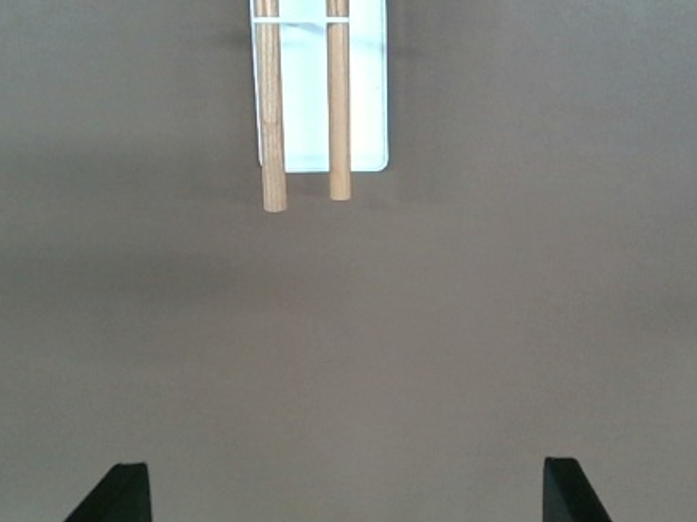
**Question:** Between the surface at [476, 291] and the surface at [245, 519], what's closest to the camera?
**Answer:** surface at [476, 291]

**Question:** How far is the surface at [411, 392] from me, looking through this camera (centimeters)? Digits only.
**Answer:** 61

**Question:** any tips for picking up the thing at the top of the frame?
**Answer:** Move forward until more of it is in view, then close gently around one of the rods without pressing on the pale panel.

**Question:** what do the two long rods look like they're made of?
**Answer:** They look like wood, with a light brown grain.

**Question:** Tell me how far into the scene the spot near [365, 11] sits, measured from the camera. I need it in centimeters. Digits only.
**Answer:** 50

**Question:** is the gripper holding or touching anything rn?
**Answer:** No, nothing

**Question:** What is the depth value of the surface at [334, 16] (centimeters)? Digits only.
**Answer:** 43

